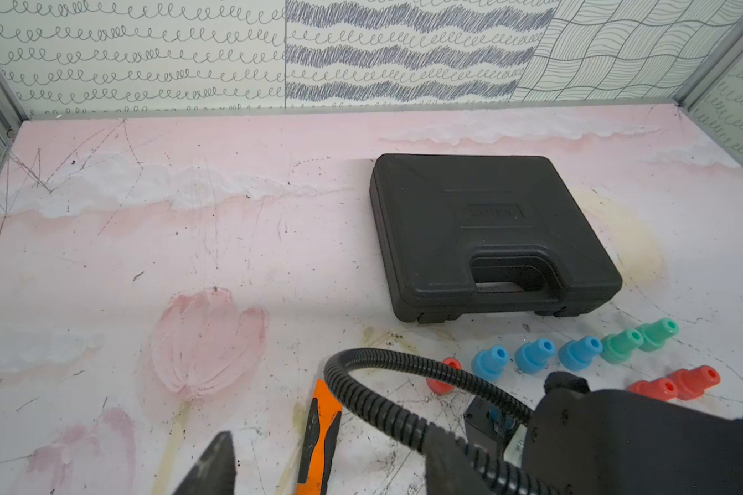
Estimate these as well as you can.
Q: what sideways move puts the gripper in line with the black moulded plastic case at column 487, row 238?
Options: right: 162 mm | left: 162 mm
A: right: 162 mm
Q: Tell me whether the jaws would still fall short of the black moulded plastic case once pushed 220 mm along their axis.
Options: Yes | No
A: Yes
